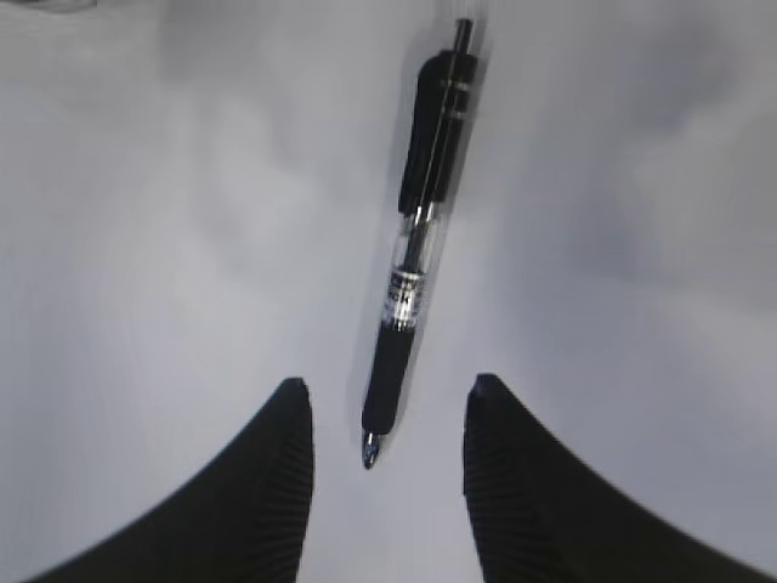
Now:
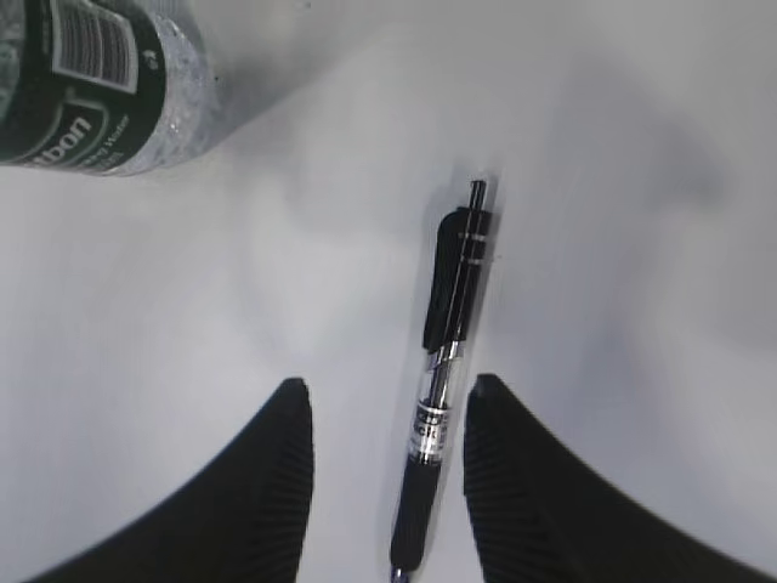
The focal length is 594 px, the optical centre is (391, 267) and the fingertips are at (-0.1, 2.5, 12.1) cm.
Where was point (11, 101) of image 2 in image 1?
out of view
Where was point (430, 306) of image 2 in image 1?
[407, 165]
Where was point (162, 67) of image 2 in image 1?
out of view
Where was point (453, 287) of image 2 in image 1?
[432, 143]
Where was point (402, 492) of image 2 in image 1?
[375, 360]
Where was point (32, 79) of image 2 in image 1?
out of view
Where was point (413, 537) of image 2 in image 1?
[385, 403]
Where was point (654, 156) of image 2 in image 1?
out of view
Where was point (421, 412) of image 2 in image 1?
[396, 277]
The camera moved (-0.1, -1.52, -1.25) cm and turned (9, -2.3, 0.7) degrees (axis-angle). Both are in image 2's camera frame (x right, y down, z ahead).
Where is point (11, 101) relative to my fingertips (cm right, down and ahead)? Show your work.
Same point in image 1: out of view, so can't triangulate
Estimated depth ≈ 13.9 cm
Right of the camera = (x - centre x) × depth / focal length = (11 - 391) × 13.9 / 594 = -8.9 cm
Down from the camera = (y - centre y) × depth / focal length = (101 - 267) × 13.9 / 594 = -3.9 cm
From the fingertips = (right, down, depth) - fingertips = (-8.9, -3.9, 13.9) - (-0.1, 2.5, 12.1) = (-8.8, -6.4, 1.8) cm
Would closing now pinch that exact spot? no
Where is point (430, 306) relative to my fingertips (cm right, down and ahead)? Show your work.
Same point in image 1: (407, 165)
Lens distortion: small
Without the rotation = (407, 165) rotated by (-9, 2.3, -0.7) degrees = (430, 259)
Shift in y = 259 - 306 = -47 px
Pixels from centre = 259 - 267 = -8 px
Depth = (focal length × move down - pixels from centre × move ahead) / shift = (594 × (-1.52) - (-8) × (-1.25)) / (-47) = (-902.88 - 10) / (-47) = -912.88 / (-47) = 19.4 cm
Right of the camera = (x - centre x) × depth / focal length = (430 - 391) × 19.4 / 594 = 1.3 cm
Down from the camera = (y - centre y) × depth / focal length = (306 - 267) × 19.4 / 594 = 1.3 cm
From the fingertips = (right, down, depth) - fingertips = (1.3, 1.3, 19.4) - (-0.1, 2.5, 12.1) = (1.4, -1.2, 7.3) cm
Would closing now pinch that exact spot? no
